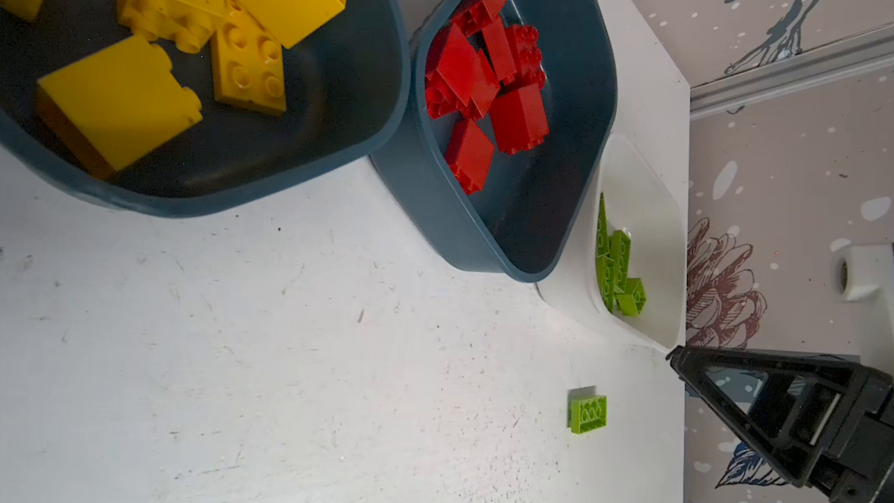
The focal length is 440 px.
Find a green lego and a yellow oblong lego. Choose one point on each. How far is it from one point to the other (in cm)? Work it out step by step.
Green lego: at (586, 411), depth ≈ 45.7 cm
Yellow oblong lego: at (114, 102), depth ≈ 15.3 cm
Gap in the image plane ≈ 32.1 cm
Depth gap = 45.7 − 15.3 = 30.4 cm
Straight-line distance = √(gap in the image plane² + depth gap²) = √(32.1² + 30.4²) = 44.2 cm
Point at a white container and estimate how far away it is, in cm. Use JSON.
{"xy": [642, 210], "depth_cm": 50.9}
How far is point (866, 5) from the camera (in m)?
0.591
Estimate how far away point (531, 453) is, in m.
0.402
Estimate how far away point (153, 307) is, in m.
0.191
